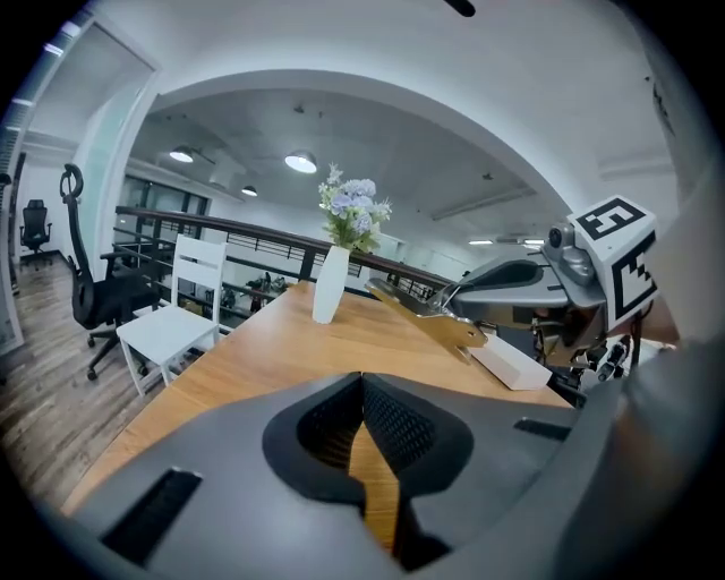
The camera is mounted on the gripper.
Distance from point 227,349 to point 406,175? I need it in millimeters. Roughly 4696 millimeters
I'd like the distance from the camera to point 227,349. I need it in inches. Roughly 9.2 inches
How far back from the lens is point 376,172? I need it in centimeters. Roughly 388.5 centimeters
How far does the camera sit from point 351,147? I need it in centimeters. Roughly 307.2 centimeters
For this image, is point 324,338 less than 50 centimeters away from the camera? Yes
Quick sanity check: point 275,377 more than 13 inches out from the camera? No
